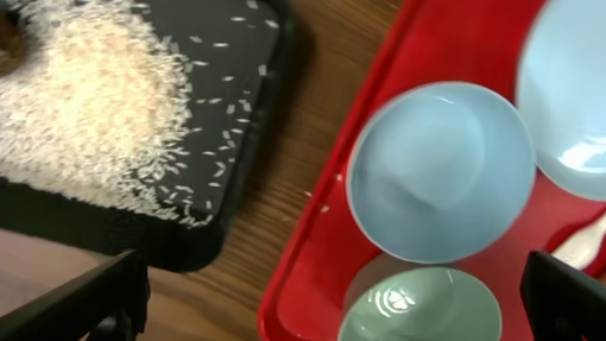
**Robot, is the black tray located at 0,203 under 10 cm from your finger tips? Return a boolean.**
False

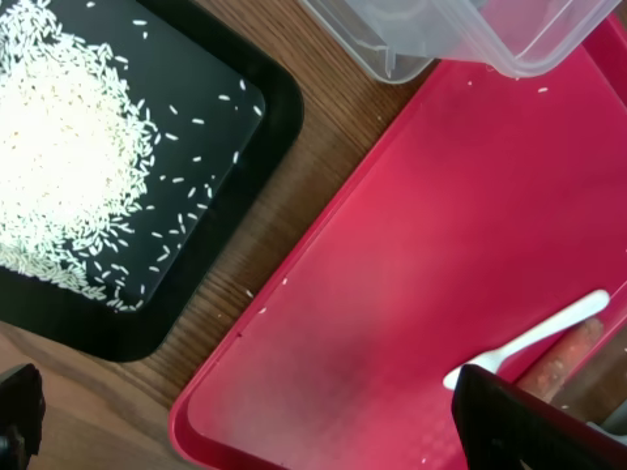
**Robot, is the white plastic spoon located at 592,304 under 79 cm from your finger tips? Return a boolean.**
True

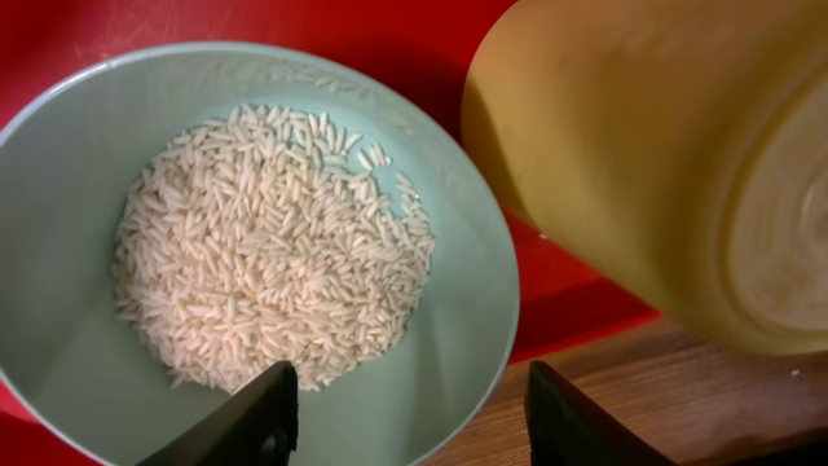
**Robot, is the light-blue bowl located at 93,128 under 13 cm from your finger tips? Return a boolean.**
True

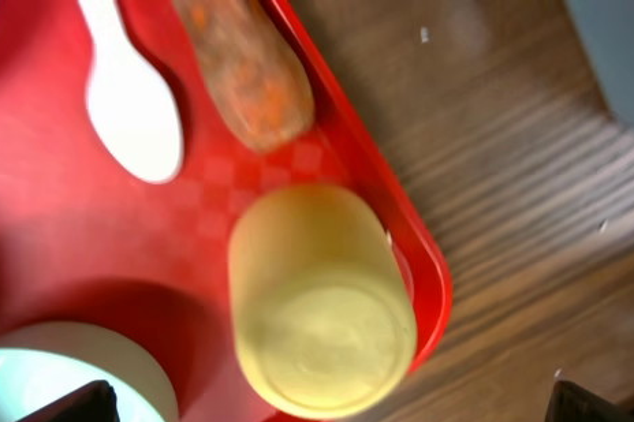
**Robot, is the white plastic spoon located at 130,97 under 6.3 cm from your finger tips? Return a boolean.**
False

